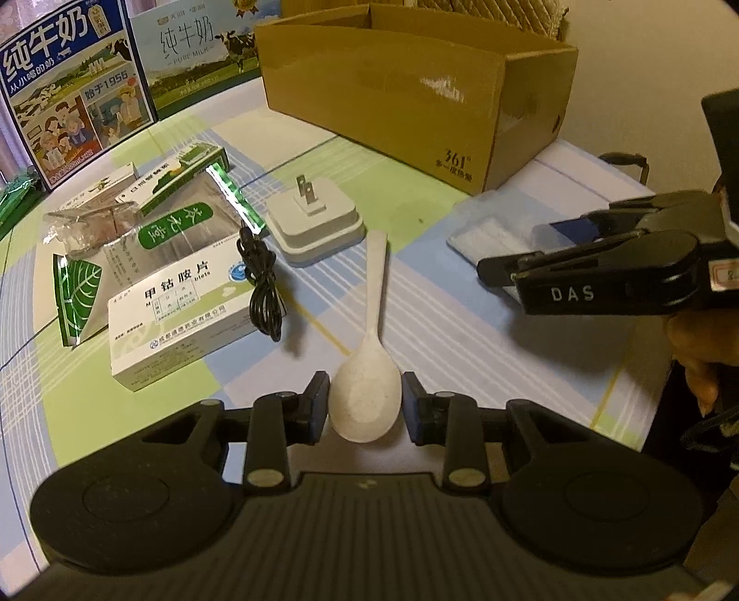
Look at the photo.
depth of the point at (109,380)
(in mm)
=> 180 mm.
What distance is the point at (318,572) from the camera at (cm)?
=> 3.8 cm.
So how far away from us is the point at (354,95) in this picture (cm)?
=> 29.3 cm.
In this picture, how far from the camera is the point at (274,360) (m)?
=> 0.190 m.
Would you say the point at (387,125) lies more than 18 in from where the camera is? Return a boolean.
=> False
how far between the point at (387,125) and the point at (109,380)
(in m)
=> 0.309 m.
